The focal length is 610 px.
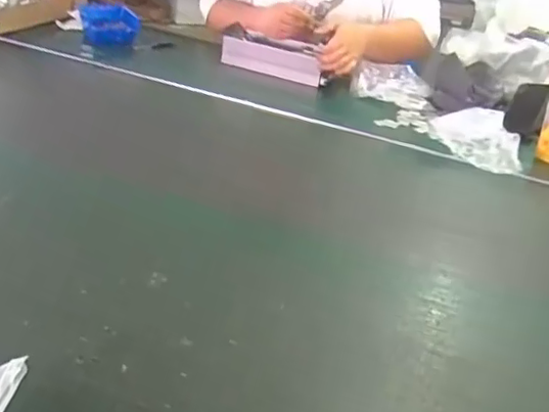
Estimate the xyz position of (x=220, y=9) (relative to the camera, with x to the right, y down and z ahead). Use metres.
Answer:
(-0.133, -0.485, 1.501)

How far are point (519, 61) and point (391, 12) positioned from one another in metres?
0.314

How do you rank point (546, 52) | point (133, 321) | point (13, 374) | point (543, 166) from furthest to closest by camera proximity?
point (546, 52)
point (543, 166)
point (133, 321)
point (13, 374)

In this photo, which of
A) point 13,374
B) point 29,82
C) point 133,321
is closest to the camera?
point 13,374

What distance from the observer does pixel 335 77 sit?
135.3 centimetres

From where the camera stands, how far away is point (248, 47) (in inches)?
53.13

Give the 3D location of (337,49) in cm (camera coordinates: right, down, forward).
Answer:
(13.3, -32.8, 126.9)

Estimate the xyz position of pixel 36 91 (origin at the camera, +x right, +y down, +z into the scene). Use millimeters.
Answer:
(-582, -280, 1498)

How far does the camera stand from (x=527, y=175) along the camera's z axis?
1.109m

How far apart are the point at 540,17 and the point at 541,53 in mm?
326

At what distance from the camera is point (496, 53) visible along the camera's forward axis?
1.308m

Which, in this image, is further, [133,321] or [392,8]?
[392,8]

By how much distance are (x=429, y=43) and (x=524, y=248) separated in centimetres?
53.3

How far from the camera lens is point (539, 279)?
1.209 m

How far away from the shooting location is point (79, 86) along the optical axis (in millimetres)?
1508

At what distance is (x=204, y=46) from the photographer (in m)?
1.429

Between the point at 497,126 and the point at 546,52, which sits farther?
the point at 546,52

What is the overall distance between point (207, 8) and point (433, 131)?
74.4 centimetres

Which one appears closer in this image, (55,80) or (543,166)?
(543,166)

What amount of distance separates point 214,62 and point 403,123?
483mm

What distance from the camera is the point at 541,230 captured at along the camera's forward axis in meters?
1.162

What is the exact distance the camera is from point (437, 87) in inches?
49.81

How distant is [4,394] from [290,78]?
0.967 meters
